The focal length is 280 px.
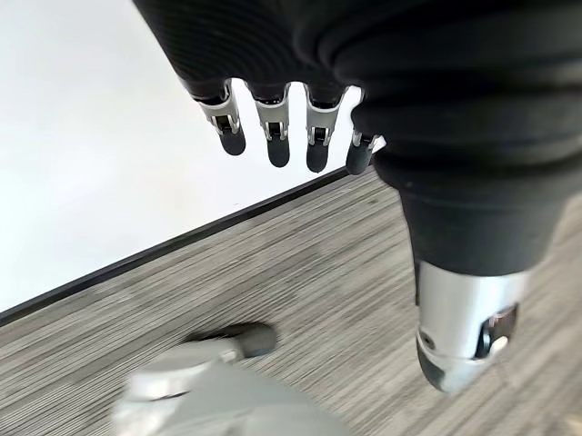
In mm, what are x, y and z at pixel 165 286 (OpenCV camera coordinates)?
(-257, 104, 556)

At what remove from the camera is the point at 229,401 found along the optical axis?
217 mm

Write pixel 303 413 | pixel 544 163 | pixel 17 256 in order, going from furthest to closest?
pixel 17 256, pixel 303 413, pixel 544 163

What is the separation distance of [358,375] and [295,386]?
0.140 m

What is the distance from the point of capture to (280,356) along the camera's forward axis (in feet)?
1.892

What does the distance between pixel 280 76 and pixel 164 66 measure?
212 mm

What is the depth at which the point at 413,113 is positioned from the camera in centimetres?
5.5

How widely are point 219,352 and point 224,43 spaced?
1.743ft

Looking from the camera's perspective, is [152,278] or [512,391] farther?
[512,391]

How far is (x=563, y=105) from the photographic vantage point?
4.3 centimetres

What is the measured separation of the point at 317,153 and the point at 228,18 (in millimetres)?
120

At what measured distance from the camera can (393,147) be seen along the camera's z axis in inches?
2.53

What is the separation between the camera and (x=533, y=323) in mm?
763

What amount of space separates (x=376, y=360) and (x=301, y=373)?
17.3 cm

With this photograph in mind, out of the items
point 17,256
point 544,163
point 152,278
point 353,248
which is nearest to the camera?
point 544,163

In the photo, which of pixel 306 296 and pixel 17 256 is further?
pixel 306 296

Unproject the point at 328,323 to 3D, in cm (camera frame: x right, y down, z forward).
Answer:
(6.8, 19.7, 61.7)

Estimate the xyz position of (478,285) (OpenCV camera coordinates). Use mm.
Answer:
(40, 11, 63)

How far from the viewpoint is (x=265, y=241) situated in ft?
2.053

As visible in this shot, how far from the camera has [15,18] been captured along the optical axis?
16.8 centimetres

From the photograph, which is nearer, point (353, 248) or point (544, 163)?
point (544, 163)

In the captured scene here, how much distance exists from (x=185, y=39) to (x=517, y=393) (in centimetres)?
95.9

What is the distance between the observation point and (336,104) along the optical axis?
13.9 centimetres
